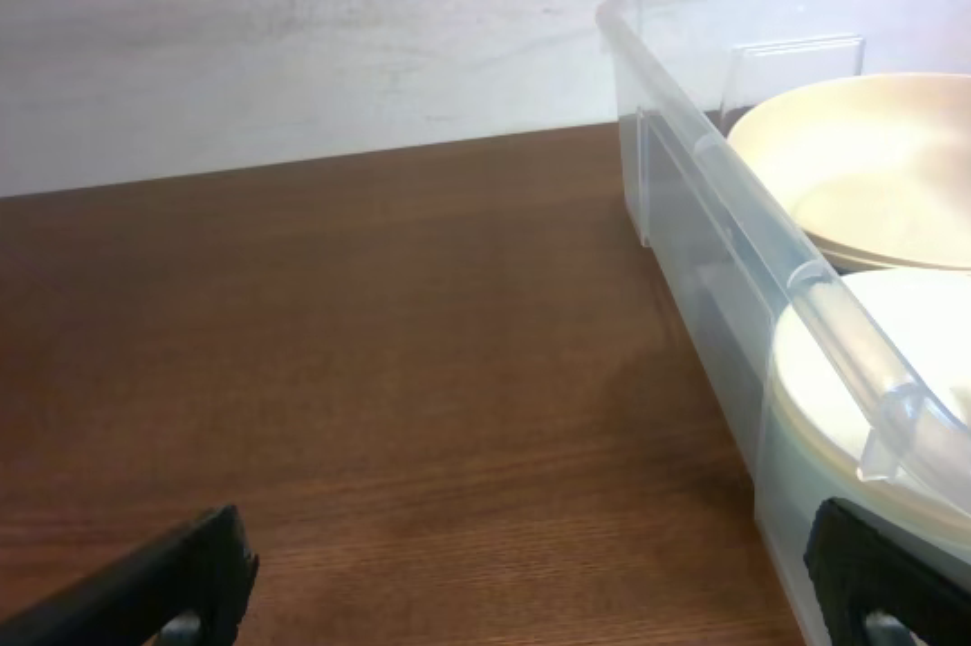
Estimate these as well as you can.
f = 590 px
Input: Please give the three-axis offset from the jaws to the white bowl at (934, 170). Reply in plain English.
Output: 249 mm to the right, 1 mm up and 298 mm forward to reach the white bowl at (934, 170).
